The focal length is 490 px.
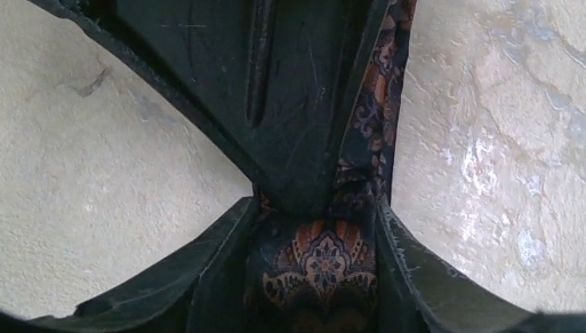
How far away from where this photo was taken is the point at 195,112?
0.117 metres

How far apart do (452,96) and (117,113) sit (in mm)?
112

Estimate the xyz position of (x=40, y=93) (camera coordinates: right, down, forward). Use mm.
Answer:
(-81, -24, 165)

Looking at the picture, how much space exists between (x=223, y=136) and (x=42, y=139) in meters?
0.075

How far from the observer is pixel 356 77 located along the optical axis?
0.106m

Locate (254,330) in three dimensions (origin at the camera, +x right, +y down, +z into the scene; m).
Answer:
(-0.010, 0.043, 0.134)

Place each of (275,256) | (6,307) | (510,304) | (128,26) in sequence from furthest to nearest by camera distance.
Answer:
1. (6,307)
2. (275,256)
3. (128,26)
4. (510,304)

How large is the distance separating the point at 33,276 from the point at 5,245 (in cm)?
1.3

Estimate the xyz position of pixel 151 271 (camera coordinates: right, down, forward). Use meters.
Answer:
(-0.026, 0.019, 0.095)

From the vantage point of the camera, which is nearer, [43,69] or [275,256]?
[275,256]

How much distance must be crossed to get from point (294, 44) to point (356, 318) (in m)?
0.075

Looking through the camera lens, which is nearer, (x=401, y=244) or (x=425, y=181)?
(x=401, y=244)

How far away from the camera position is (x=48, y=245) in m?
0.157

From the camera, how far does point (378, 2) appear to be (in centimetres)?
9.2

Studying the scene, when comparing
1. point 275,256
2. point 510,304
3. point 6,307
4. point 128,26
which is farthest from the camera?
point 6,307

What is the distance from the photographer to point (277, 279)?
13.2 cm

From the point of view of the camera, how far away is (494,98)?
0.545ft

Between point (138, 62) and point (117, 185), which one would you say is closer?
point (138, 62)

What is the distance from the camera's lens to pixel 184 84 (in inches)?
4.43

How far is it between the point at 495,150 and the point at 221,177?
0.092m

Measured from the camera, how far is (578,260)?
6.19 inches

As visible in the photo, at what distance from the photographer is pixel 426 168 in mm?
162

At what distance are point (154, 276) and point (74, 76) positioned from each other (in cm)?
10.0
